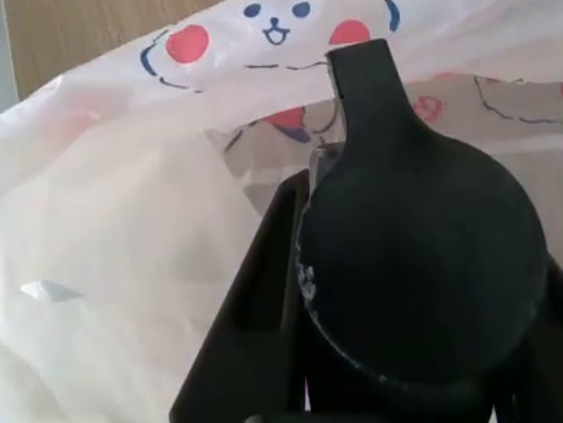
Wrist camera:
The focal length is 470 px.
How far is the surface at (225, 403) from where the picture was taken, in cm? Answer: 7.1
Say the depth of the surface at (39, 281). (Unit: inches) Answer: 6.8
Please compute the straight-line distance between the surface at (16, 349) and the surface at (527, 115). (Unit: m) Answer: 0.255
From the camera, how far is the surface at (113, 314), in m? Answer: 0.189
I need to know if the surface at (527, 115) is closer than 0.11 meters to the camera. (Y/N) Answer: N
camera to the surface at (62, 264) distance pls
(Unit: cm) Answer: 17.8
